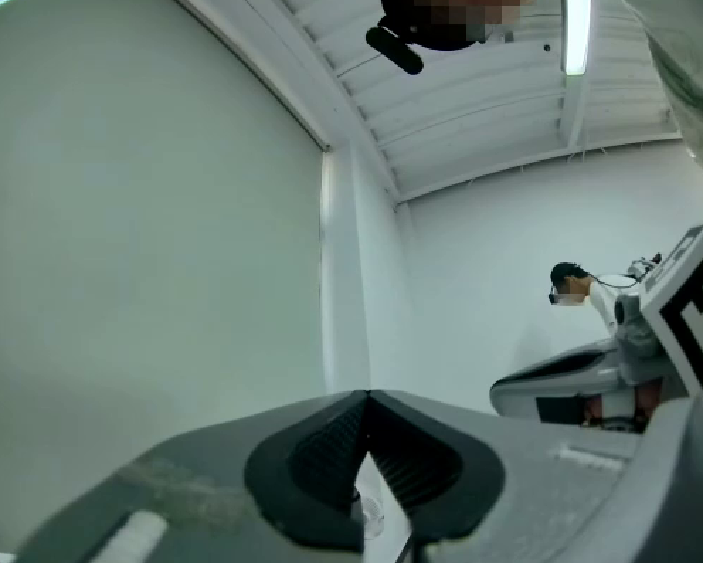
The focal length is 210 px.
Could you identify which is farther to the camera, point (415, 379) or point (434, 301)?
point (434, 301)

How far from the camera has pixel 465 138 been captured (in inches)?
59.41

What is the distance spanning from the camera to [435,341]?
1.60 metres

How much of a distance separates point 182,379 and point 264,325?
0.30m

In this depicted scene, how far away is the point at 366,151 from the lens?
149.4cm

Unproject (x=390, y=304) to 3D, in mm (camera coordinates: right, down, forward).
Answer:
(220, 129, 1191)

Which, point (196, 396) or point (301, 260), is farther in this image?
point (301, 260)

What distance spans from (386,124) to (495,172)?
1.14 metres

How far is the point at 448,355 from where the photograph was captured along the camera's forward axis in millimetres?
1533

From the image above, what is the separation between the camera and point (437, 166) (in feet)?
5.94

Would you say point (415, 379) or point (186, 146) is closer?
point (186, 146)

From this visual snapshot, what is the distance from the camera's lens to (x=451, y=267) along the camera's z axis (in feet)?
5.54

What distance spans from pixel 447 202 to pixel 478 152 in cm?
57.2

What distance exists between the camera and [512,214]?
1.52 m

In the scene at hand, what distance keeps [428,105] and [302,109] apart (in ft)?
3.11

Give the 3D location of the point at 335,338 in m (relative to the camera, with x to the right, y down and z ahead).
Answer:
(-0.071, 0.245, 0.904)

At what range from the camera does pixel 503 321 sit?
1402 mm

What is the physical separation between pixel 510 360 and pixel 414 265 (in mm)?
1100

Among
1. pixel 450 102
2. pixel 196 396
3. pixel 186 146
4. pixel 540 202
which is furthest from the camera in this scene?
pixel 540 202

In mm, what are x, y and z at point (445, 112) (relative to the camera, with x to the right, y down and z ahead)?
(727, -1325, 1323)

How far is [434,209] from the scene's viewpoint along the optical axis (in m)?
1.89

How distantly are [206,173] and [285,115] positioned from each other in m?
0.75

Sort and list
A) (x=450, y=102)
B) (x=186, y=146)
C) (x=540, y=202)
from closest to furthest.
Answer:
(x=186, y=146) → (x=450, y=102) → (x=540, y=202)
